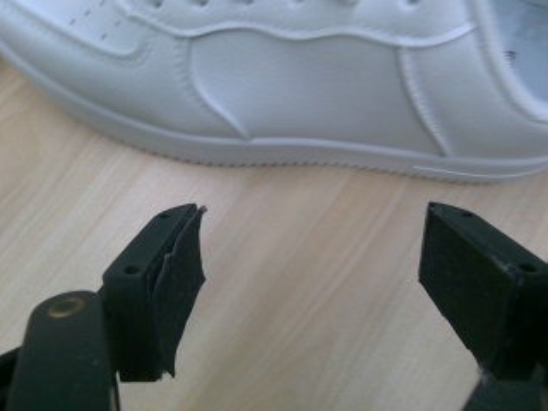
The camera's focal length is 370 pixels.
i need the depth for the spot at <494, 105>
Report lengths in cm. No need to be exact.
14 cm

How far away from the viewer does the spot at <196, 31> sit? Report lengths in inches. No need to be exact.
5 in

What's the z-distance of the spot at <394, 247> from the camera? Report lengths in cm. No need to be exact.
19 cm

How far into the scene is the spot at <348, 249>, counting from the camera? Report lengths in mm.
184 mm

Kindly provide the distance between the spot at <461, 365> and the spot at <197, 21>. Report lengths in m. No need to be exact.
0.19 m

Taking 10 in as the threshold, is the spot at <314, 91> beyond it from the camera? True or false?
false

